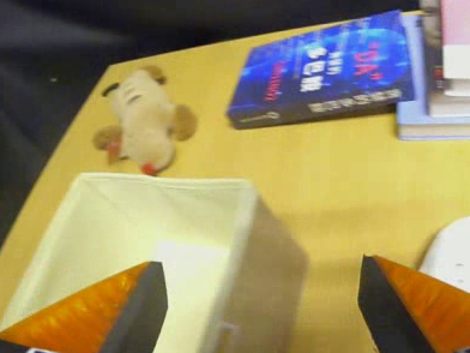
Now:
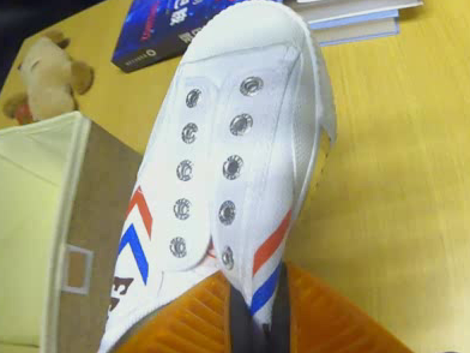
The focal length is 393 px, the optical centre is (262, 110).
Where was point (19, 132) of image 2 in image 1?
[148, 182]
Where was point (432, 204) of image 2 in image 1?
out of view
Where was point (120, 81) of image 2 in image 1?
[229, 135]
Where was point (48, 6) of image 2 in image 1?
[143, 36]
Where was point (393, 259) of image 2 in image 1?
out of view
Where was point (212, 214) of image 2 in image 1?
out of view
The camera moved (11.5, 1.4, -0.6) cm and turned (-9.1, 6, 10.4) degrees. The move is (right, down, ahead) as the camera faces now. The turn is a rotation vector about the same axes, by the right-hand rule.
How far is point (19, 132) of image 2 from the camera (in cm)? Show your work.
Match in image 1: (148, 182)
Lens distortion: too large to triangulate
Depth by eye: about 33.4 cm
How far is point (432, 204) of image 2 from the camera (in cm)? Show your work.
Match in image 1: out of view, so can't triangulate
Depth by eye: about 31.4 cm
